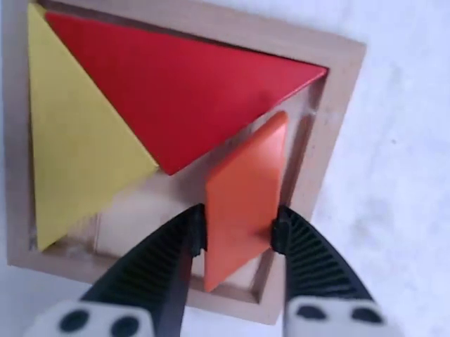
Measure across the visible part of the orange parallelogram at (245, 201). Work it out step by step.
Real size ≈ 2.7 cm
Opposite edges: (206, 195), (278, 206)
Size in the image = sqrt((278 - 206)^2 + (206 - 195)^2) = 73 px
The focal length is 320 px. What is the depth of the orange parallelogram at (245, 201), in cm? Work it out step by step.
Depth = focal length * real size / size in the image = 320 * 2.7 / 73 = 11.8 cm
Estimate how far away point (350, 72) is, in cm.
12.1
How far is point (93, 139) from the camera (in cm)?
13.4
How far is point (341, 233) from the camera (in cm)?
14.9
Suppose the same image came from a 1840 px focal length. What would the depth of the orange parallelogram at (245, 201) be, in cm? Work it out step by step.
Depth = focal length * real size / size in the image = 1840 * 2.7 / 73 = 68.1 cm
